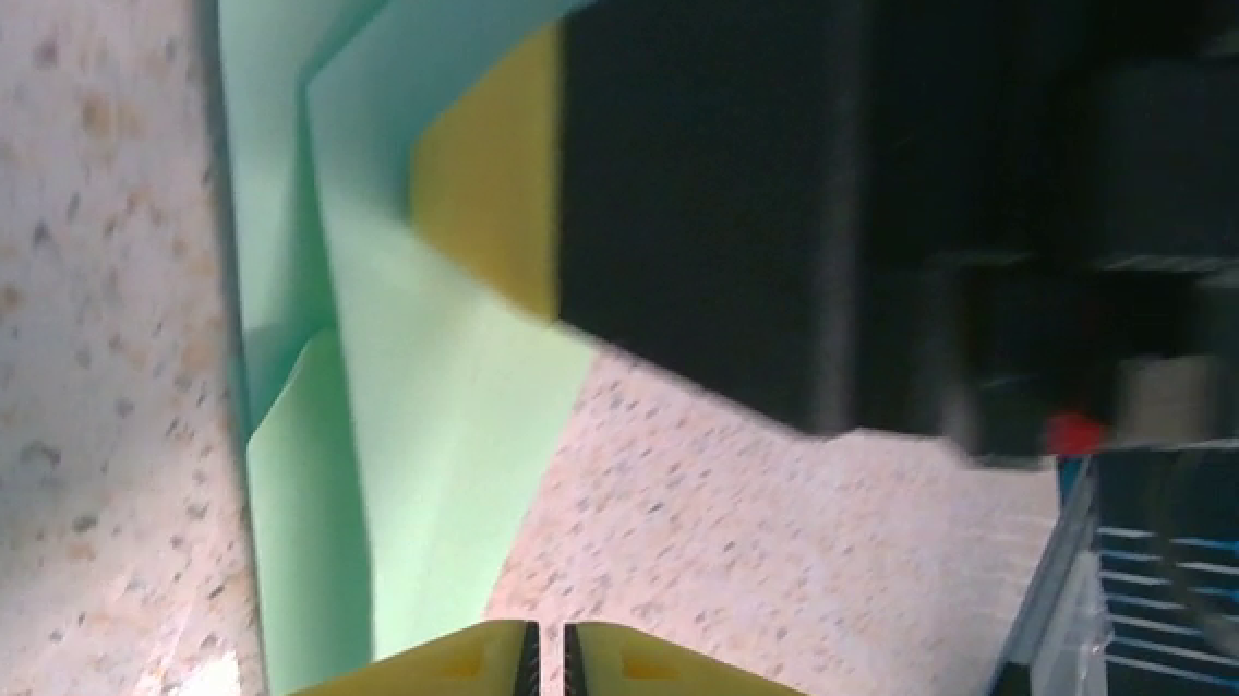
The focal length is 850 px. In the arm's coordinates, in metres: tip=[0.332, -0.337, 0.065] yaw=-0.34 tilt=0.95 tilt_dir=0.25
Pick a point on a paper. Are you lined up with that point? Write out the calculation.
Paper: at (413, 417)
Spot straight below the gripper: (281, 571)
Gap right in the picture ≈ 0.026 m
Gap up in the picture ≈ 0.023 m
Picture right, in the arm's axes = (cos(yaw), sin(yaw)) = (cos(-0.34), sin(-0.34)) = (0.943, -0.333)
Picture up, in the arm's axes = (-sin(yaw), cos(yaw)) = (0.333, 0.943)
Move = gap right · picture right + gap up · picture up = 0.026 · (0.943, -0.333) + 0.023 · (0.333, 0.943) = (0.032, 0.013) m
New position = tip + move = (0.332, -0.337) + (0.032, 0.013) = (0.364, -0.324) m
Length of the move = √(0.032² + 0.013²) = 0.035 m
Lined up (within 0.02 m)? 0.035 ≥ 0.02, so no
